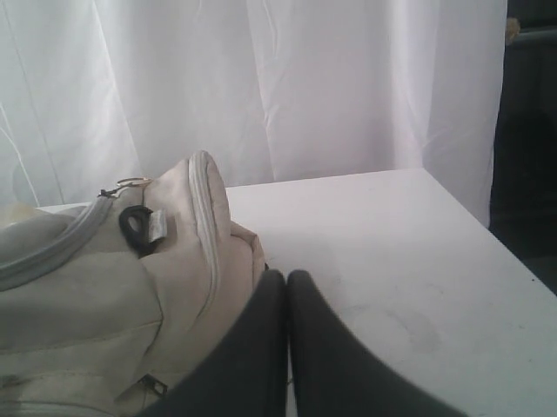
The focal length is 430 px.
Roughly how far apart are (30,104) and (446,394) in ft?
2.62

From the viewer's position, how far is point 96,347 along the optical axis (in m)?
0.22

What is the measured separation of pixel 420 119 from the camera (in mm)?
760

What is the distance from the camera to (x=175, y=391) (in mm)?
67

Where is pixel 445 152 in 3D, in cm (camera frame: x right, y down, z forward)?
(29.9, -6.8, 77.2)

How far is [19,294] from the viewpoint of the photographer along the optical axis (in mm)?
221

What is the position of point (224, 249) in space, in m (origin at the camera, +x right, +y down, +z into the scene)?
(-0.039, 0.043, 0.308)

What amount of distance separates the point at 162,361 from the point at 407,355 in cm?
22.0

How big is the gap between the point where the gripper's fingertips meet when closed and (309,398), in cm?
5.7

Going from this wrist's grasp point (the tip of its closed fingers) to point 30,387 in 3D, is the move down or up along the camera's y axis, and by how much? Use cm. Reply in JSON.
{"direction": "down", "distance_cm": 6.1}

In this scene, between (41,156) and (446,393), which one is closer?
(446,393)

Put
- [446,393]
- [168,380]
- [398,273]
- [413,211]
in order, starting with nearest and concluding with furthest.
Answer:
[168,380], [446,393], [398,273], [413,211]

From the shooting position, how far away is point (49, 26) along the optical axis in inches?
28.71

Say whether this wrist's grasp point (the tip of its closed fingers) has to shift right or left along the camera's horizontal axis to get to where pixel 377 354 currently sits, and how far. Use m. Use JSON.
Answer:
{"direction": "right", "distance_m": 0.085}

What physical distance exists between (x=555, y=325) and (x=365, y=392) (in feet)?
1.34

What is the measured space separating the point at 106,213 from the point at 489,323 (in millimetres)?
345

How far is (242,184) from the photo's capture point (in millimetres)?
845

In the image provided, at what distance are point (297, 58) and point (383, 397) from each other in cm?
72.5

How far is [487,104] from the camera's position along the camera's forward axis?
0.73 metres

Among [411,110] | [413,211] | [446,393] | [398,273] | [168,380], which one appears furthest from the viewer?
[411,110]

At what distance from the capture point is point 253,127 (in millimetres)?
792

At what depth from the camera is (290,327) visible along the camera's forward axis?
0.09m

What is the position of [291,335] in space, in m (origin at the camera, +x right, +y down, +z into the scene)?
(0.003, 0.031, 0.092)

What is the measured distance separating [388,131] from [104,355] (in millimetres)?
671

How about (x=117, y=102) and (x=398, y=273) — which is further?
(x=117, y=102)

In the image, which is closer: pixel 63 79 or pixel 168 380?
pixel 168 380

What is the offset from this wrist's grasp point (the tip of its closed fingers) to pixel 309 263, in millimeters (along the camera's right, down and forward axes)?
(36, 55, 396)
